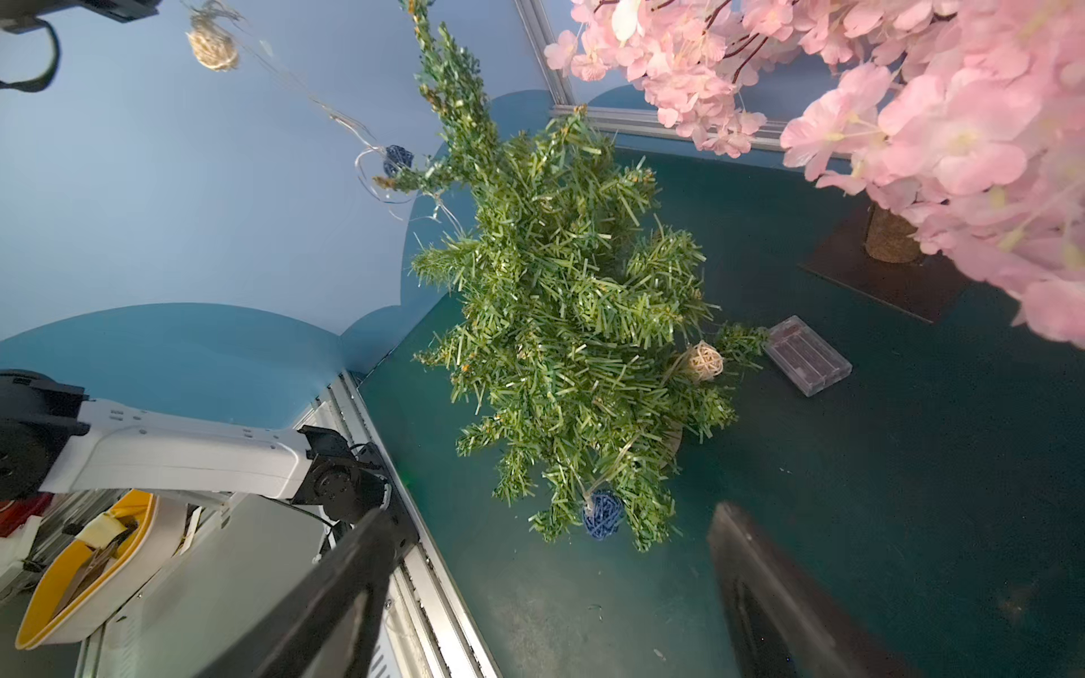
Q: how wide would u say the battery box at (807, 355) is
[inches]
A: approx. 2.3 inches
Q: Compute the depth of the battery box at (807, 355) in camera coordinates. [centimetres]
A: approx. 42.5 centimetres
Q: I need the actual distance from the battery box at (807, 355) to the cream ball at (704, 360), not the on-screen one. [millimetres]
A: approx. 212 millimetres
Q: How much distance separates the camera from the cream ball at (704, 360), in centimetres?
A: approx. 29.9 centimetres
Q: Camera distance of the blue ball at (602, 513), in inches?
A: approx. 11.4 inches
